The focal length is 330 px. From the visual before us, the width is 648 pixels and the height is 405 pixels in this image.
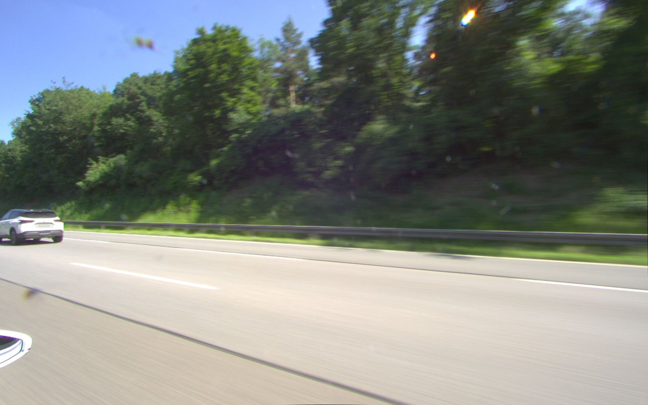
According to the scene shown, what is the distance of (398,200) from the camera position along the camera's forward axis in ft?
58.8

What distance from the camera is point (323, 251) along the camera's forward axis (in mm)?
12187

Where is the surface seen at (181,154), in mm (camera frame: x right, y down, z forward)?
(-15085, -5452, 34857)

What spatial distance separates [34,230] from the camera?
1447 cm

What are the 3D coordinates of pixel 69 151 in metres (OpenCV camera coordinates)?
(-33.36, -7.18, 43.27)

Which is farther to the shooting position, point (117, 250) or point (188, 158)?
point (188, 158)

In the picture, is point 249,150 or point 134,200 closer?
point 249,150

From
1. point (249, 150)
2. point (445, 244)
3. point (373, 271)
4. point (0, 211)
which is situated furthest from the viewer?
point (0, 211)

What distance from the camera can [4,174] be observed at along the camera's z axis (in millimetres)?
59283

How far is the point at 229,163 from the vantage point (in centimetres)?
2757

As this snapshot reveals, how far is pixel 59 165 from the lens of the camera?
4365 centimetres

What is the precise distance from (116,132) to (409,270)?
43865mm

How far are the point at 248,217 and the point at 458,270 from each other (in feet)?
54.5

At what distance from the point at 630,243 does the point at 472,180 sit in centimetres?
889

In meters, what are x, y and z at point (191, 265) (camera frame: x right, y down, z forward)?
(-3.71, 1.52, 9.22)

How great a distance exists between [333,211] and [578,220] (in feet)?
38.4

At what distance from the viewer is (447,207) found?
656 inches

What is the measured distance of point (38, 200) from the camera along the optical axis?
170 ft

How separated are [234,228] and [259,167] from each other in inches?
509

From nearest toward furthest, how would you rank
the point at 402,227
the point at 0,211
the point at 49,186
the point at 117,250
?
1. the point at 117,250
2. the point at 402,227
3. the point at 49,186
4. the point at 0,211

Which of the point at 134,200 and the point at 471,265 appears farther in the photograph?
the point at 134,200

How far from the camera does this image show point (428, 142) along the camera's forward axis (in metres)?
18.3

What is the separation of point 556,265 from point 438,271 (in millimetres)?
3571
